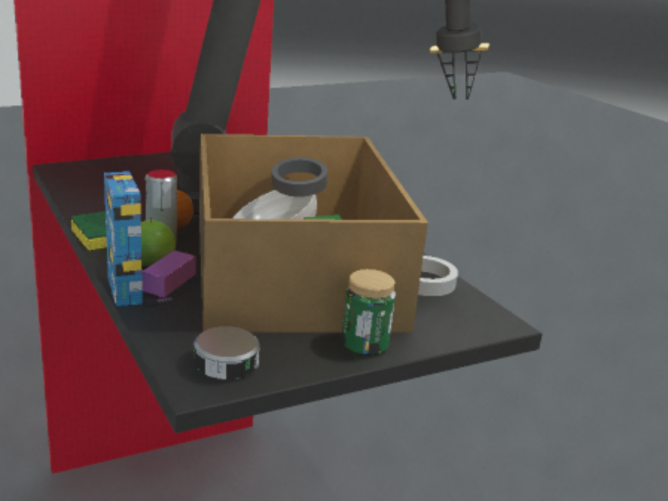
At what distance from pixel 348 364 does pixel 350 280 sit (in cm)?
11.2

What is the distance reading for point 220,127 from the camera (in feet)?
4.865

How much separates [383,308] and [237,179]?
0.488 metres

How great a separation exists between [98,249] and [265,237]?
1.322ft

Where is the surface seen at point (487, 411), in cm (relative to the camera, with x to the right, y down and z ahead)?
(45.8, 48.6, 250.6)

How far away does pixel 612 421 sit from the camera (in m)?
2.524

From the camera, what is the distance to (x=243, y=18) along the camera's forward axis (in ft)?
4.591

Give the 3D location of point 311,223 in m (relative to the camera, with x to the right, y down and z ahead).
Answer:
(-0.030, -0.036, 1.072)

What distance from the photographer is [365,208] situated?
143.6cm

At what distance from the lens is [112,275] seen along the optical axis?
1175 millimetres

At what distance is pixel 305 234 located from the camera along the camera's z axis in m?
1.077

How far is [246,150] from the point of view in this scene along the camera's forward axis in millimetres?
1421

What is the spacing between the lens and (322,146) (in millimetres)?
1442

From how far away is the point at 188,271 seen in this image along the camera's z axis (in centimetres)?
124.8

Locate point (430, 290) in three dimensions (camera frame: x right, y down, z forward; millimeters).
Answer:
(148, 62, 1274)
